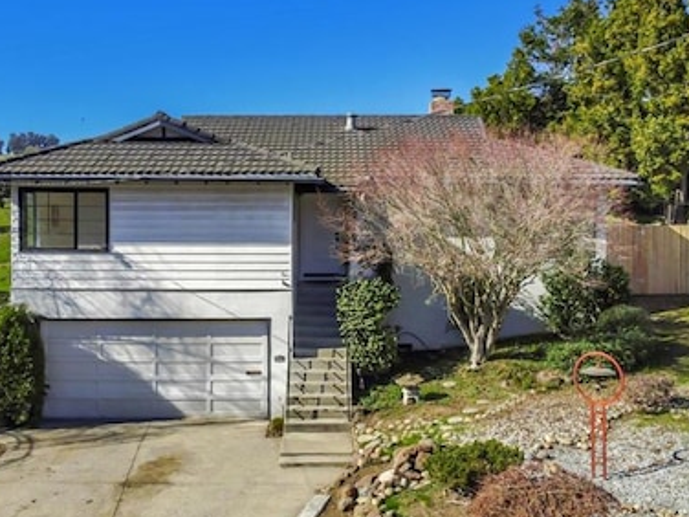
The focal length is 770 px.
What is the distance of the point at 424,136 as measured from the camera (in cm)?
1927

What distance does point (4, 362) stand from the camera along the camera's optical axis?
13778 mm

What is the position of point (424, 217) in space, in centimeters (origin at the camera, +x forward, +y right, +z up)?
(1416, 146, 76)

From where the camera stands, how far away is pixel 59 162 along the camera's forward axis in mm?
15029

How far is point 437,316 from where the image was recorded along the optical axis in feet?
54.7

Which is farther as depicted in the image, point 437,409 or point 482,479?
point 437,409

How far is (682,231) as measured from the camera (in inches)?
870

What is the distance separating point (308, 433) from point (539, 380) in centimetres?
413

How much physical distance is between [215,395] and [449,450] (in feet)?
23.2

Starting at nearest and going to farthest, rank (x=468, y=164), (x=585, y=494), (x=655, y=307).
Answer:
1. (x=585, y=494)
2. (x=468, y=164)
3. (x=655, y=307)

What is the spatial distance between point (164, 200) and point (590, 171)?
860 cm

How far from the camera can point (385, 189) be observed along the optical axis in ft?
48.3

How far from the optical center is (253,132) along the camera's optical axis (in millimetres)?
21288

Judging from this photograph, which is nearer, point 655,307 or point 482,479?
point 482,479

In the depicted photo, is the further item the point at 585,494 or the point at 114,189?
the point at 114,189

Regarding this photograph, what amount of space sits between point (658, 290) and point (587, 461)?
13786 mm

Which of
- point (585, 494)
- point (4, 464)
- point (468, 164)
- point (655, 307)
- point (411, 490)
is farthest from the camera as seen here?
point (655, 307)

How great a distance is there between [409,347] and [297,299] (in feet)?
8.69

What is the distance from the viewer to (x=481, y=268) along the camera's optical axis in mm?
14064

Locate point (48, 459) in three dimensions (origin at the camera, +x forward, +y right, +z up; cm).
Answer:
(1207, -470, -319)

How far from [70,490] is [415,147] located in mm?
8871

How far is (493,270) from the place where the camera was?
14.0 metres

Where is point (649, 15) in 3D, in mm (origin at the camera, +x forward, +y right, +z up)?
(26780, 10515, 8373)
